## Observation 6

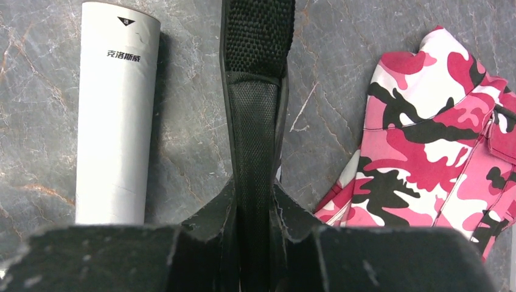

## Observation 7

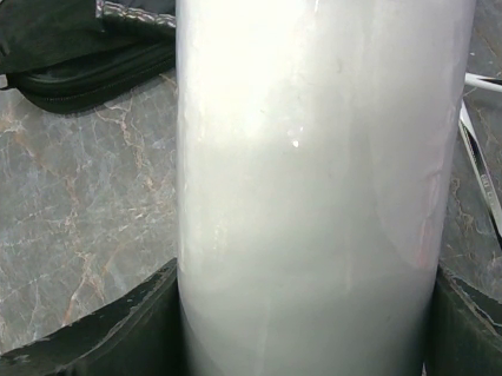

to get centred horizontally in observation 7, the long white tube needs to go left.
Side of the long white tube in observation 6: left.
